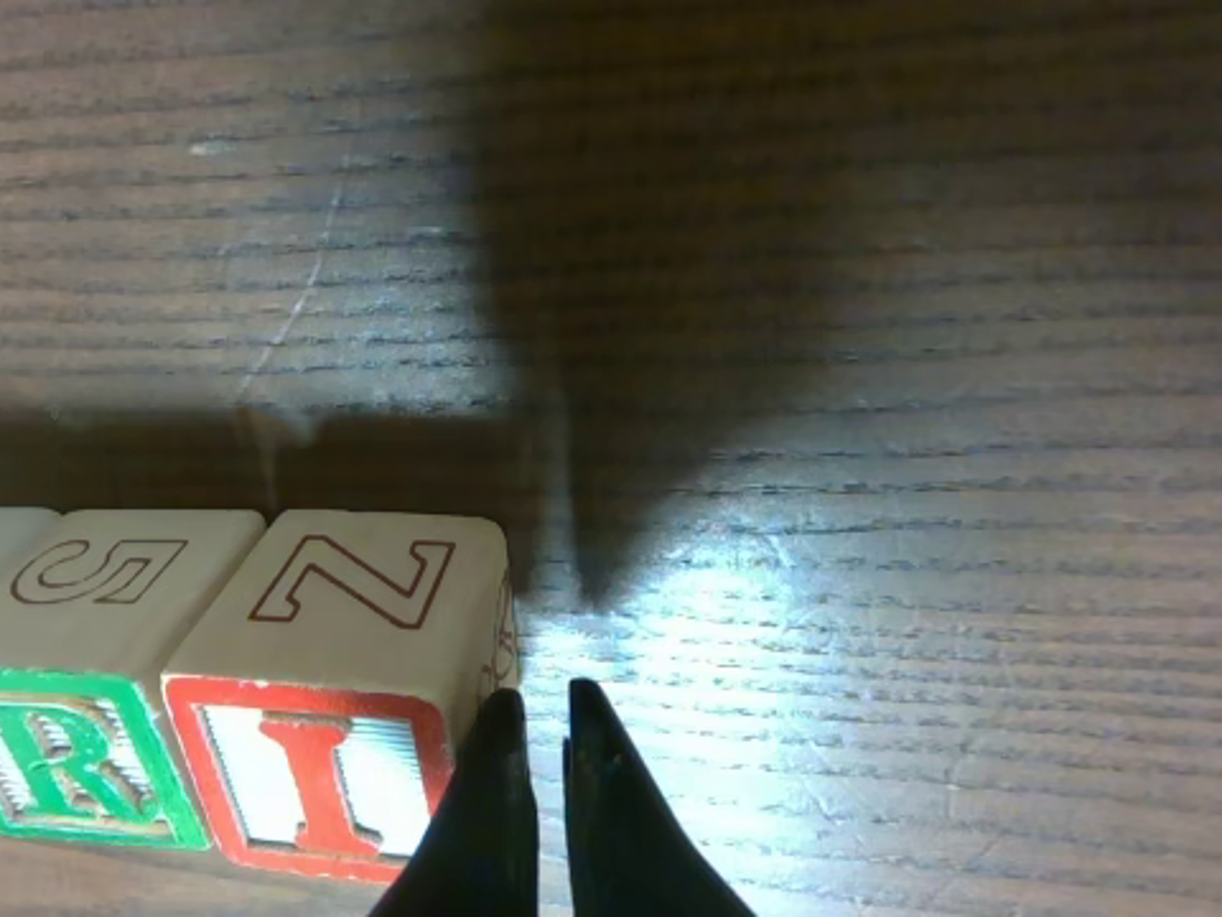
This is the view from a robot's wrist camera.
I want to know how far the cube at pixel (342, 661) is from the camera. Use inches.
3.2
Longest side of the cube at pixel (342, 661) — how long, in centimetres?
4.4
